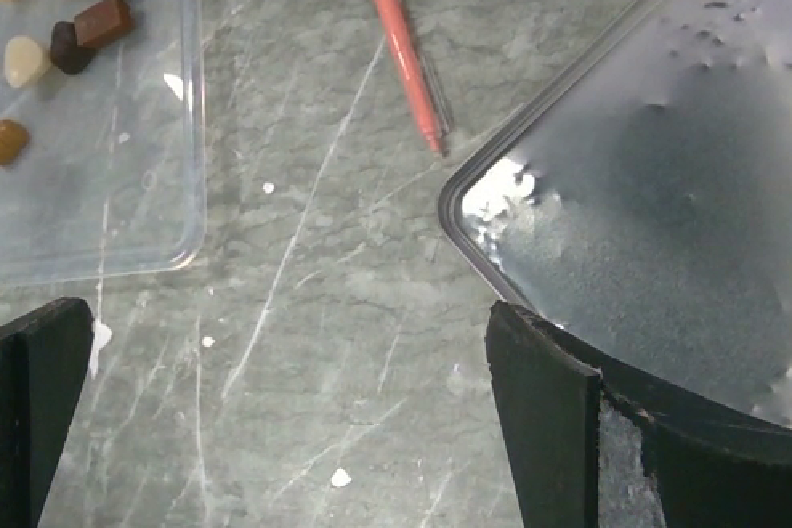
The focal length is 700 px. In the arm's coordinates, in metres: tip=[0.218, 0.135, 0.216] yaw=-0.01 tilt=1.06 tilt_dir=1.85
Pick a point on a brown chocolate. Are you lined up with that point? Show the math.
Brown chocolate: pixel (105, 23)
Spot straight below the gripper: (502, 316)
Error right in the image ≈ -0.232 m
Error up in the image ≈ 0.180 m
Image right, in the arm's axes = (cos(yaw), sin(yaw)) = (cos(-0.01), sin(-0.01)) = (1.000, -0.010)
Image up, in the arm's axes = (-sin(yaw), cos(yaw)) = (0.010, 1.000)
Move = error right * image right + error up * image up = -0.232 * (1.000, -0.010) + 0.180 * (0.010, 1.000) = (-0.230, 0.182) m
New position = tip + move = (0.218, 0.135) + (-0.230, 0.182) = (-0.012, 0.317) m
Length of the move = sqrt((-0.230)^2 + 0.182^2) = 0.293 m
Lined up (within 0.02 m)? 0.293 >= 0.02, so no
